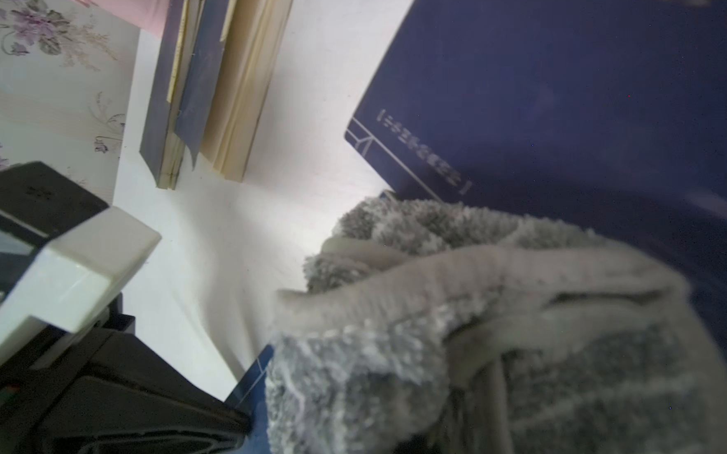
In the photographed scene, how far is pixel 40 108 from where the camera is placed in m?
0.442

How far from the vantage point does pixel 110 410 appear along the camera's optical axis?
0.127 metres

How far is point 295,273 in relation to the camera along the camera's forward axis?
0.487 feet

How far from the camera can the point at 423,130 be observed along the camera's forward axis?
0.326ft

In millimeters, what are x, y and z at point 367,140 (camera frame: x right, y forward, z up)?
(2, 117, 34)

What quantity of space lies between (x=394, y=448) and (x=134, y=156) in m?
0.490

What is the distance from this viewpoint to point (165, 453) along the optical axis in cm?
14.3

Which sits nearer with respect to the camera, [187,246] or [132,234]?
[132,234]

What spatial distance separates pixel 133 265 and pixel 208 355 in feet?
0.432

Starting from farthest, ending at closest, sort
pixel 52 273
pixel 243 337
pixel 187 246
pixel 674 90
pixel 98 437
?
pixel 187 246 → pixel 243 337 → pixel 98 437 → pixel 52 273 → pixel 674 90

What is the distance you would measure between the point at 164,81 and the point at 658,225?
378mm

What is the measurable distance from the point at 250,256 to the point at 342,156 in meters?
0.095

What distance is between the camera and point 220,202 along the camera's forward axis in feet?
0.696

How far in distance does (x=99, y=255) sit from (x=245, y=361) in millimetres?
106

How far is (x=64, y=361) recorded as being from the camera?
12.5 centimetres

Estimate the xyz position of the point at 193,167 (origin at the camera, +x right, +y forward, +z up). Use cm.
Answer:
(-14.6, 23.9, 4.8)

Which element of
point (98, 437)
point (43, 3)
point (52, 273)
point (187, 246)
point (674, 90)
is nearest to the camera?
point (674, 90)

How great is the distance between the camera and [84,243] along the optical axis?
0.327ft

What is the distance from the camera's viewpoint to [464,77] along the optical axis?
9.0cm

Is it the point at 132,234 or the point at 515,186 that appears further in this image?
the point at 132,234

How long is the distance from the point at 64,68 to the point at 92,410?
0.575 meters

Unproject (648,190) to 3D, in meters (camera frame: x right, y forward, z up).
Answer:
(0.065, 0.062, 0.008)

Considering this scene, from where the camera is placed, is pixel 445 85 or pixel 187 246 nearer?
pixel 445 85
